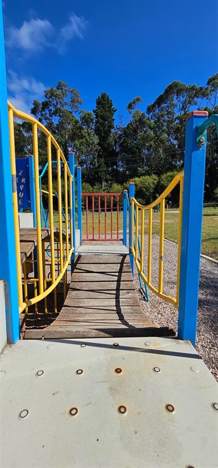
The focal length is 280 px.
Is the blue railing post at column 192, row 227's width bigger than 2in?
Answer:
Yep.
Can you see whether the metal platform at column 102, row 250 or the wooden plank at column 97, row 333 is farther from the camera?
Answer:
metal platform
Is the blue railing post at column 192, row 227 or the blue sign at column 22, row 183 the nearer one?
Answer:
blue railing post
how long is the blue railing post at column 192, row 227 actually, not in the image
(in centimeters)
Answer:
121.7
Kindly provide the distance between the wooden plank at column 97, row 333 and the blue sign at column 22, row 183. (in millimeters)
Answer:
2396
